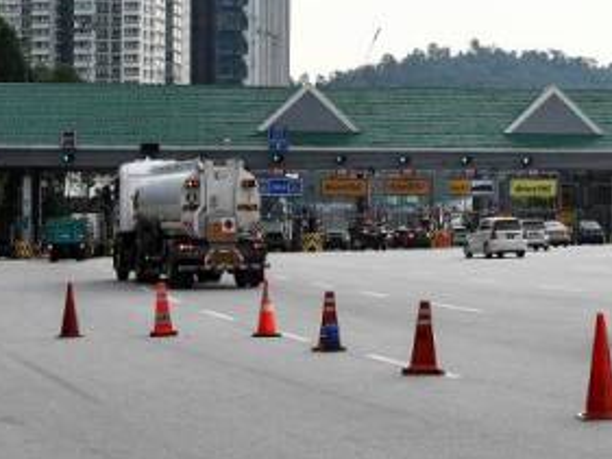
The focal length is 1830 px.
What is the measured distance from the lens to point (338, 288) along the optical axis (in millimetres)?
41669

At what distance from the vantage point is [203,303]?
116 ft

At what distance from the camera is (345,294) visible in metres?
37.8

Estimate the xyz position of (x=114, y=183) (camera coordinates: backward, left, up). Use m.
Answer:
(-53.41, 5.52, 1.33)

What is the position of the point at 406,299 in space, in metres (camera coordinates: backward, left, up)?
(-35.79, -1.95, -1.36)

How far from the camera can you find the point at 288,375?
18.6 m

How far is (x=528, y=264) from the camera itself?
61.2 m

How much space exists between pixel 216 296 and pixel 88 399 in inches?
870

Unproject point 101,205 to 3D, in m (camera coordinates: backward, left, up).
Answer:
(-55.76, 6.15, 0.73)

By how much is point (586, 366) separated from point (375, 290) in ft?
69.1

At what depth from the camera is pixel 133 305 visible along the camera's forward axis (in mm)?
35148

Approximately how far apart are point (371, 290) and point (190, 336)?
48.4 ft

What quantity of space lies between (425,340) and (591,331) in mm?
7023

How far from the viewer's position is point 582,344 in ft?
73.3

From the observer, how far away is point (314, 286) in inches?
1720

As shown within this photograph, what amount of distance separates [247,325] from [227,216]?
1552cm

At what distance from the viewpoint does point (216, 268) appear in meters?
42.8
